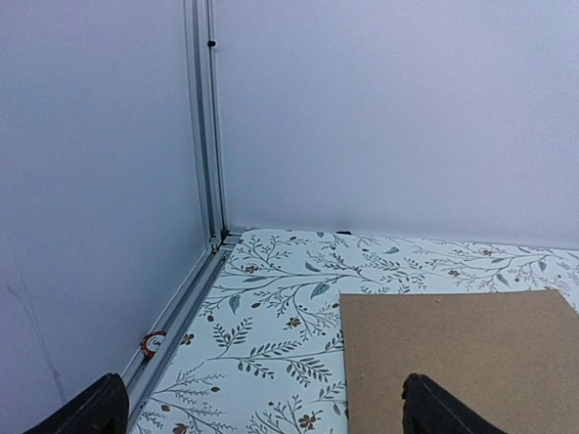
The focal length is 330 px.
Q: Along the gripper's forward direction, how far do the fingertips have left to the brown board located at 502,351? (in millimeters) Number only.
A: 115
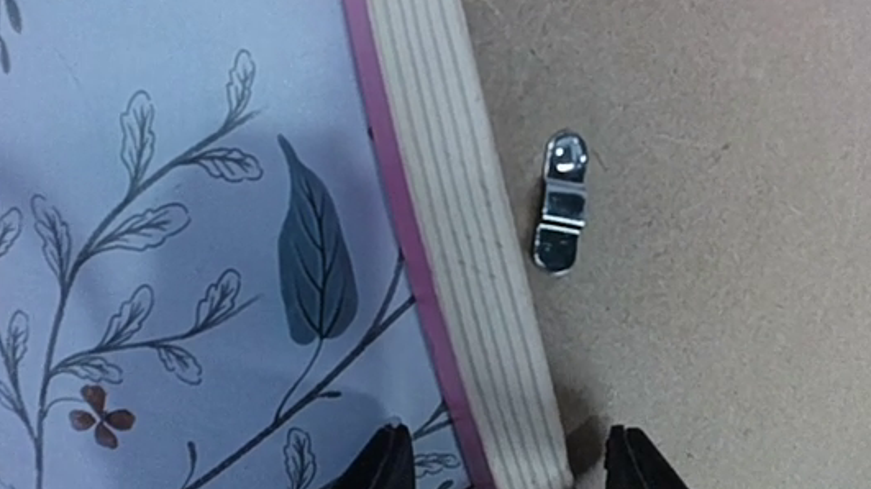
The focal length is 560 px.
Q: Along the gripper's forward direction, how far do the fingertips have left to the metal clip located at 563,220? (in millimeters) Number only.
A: 17
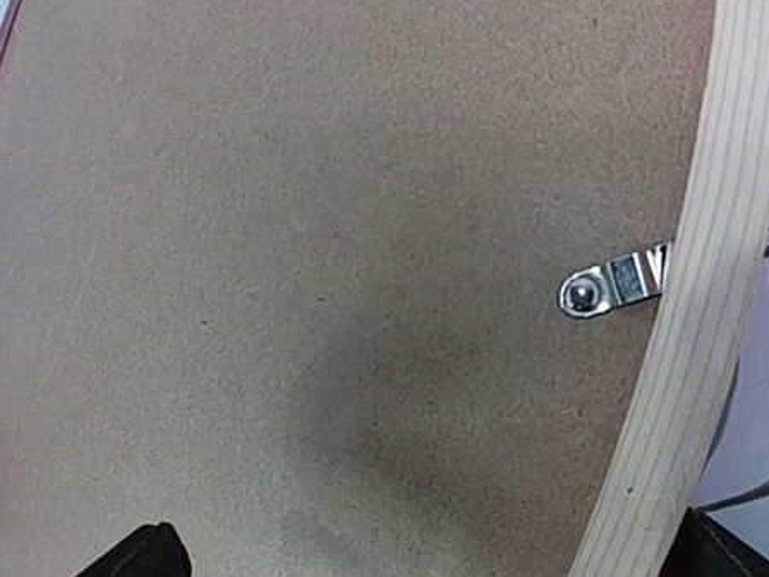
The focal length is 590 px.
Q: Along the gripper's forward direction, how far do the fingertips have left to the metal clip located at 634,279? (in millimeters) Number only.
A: 28
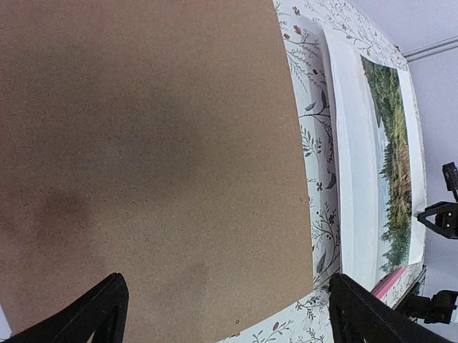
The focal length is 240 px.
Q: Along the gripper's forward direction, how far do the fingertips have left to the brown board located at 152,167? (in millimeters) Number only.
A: 97
